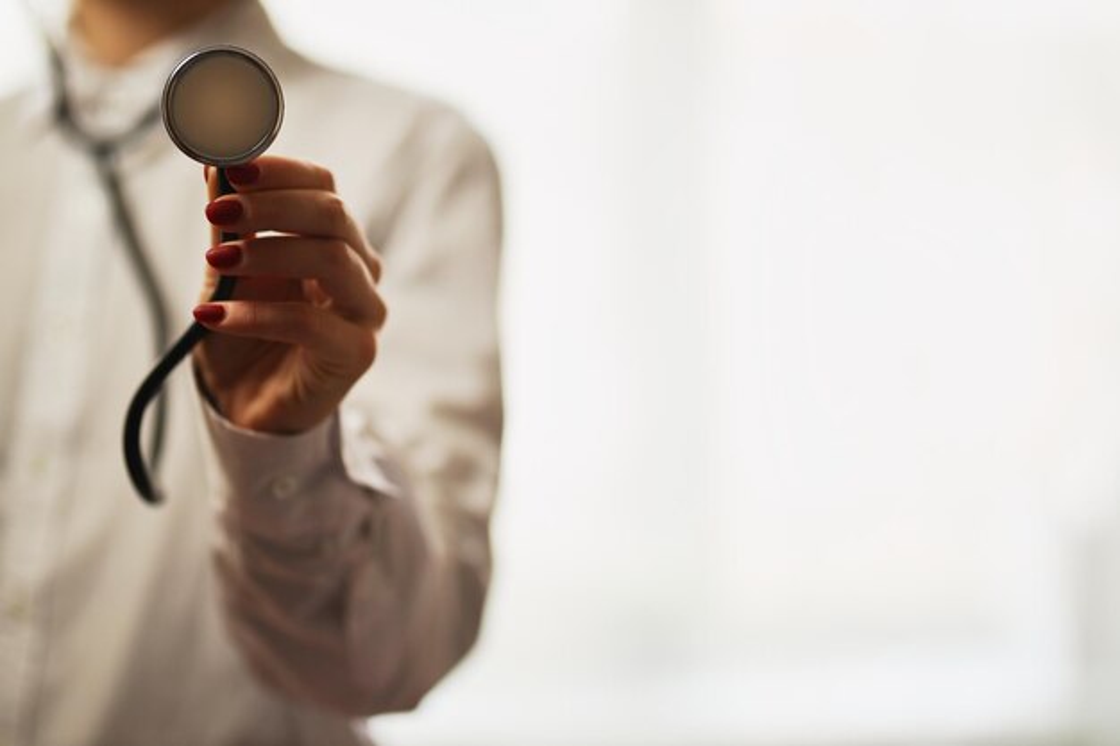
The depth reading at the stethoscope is 68 cm.
